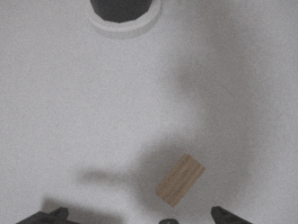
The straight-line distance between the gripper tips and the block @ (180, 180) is 5.5 cm.
